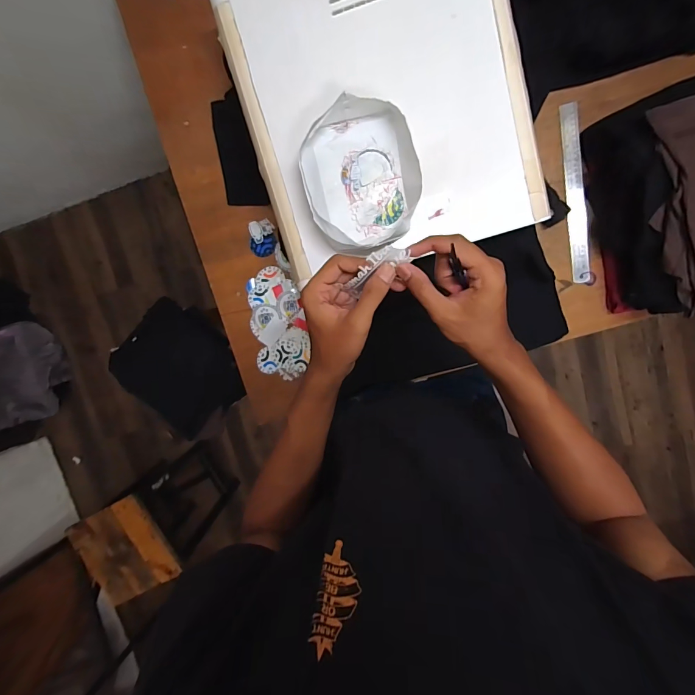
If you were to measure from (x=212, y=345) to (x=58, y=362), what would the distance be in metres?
1.036

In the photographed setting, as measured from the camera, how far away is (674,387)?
1.471 metres

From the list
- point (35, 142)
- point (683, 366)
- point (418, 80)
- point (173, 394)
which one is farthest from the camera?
point (683, 366)

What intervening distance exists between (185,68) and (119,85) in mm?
1038

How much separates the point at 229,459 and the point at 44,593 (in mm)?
714

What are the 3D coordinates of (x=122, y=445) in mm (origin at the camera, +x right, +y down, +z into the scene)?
(-1111, 484, 1740)

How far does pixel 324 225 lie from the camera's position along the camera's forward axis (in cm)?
50.5

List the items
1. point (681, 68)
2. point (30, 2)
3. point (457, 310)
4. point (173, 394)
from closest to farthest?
point (457, 310) < point (681, 68) < point (173, 394) < point (30, 2)

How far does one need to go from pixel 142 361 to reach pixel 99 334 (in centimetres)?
77.8

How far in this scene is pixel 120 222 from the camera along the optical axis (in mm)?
1518

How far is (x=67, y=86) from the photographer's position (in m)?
1.279

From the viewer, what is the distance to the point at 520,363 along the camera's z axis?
0.354 metres

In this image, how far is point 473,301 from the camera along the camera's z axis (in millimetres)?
327

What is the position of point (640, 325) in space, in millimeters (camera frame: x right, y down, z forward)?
(1186, -87, 1428)

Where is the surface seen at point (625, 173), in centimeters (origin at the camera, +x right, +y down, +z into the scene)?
(45.3, -28.2, 57.4)

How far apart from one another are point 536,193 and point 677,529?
1.812 meters

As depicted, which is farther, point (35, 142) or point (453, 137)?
point (35, 142)

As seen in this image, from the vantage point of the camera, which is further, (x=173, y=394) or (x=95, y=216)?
(x=95, y=216)

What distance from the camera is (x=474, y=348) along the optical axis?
35.0 cm

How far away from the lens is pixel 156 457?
1605 millimetres

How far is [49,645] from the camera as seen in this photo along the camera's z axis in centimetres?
124.4

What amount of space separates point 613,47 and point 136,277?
65.76 inches

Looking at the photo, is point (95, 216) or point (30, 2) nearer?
point (30, 2)
